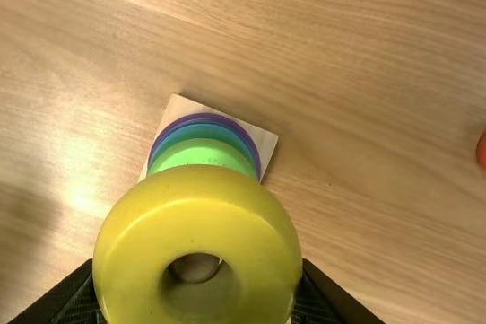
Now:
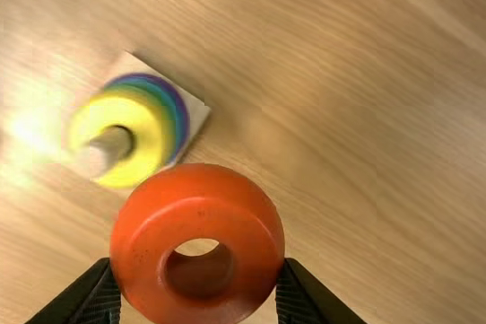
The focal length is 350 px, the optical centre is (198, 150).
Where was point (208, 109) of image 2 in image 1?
[275, 136]
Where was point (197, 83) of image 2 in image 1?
[257, 110]
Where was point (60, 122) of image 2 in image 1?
[118, 183]
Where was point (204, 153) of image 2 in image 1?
[278, 186]
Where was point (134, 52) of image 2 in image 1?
[181, 92]
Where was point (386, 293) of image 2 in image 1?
out of view
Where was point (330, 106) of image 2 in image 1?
[415, 104]
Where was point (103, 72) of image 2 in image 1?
[154, 121]
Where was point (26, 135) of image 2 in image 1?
[85, 202]
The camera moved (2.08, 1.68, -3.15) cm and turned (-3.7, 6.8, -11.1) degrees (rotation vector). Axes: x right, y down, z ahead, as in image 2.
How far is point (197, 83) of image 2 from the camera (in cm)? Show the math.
Match in image 1: (257, 110)
Lens distortion: small
With the camera's turn undone = (257, 110) rotated by (3.7, -6.8, 11.1) degrees = (224, 96)
Parallax in x = 224 - 197 = 27 px
Pixels from centre = 224 - 198 = 26 px
Depth = (focal length * move right - pixels from centre * move ahead) / parallax = (350 * 2.08 - 26 * (-3.15)) / 27 = (728 - (-81.9)) / 27 = 809.9 / 27 = 30.0 cm
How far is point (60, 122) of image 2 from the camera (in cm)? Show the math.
Match in image 1: (118, 183)
Lens distortion: small
With the camera's turn undone = (118, 183) rotated by (3.7, -6.8, 11.1) degrees = (70, 141)
Parallax in y = 141 - 122 = 19 px
Pixels from centre = 141 - 150 = -9 px
Depth = (focal length * move down - pixels from centre * move ahead) / parallax = (350 * 1.68 - (-9) * (-3.15)) / 19 = (588 - 28.35) / 19 = 559.65 / 19 = 29.5 cm
